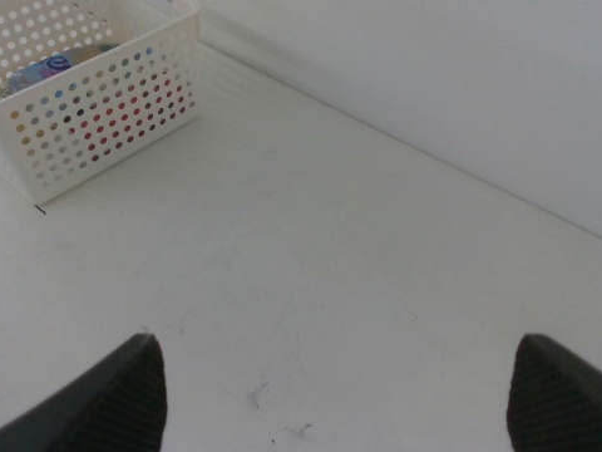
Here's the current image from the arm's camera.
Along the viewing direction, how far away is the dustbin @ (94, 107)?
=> 58.7 cm
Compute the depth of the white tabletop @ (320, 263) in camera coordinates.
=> 57.8 cm
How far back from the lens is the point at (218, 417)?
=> 46.4 cm
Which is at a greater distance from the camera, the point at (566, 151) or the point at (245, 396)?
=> the point at (566, 151)
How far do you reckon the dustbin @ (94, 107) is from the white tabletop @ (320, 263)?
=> 28.3 cm
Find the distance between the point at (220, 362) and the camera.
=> 49.8 cm
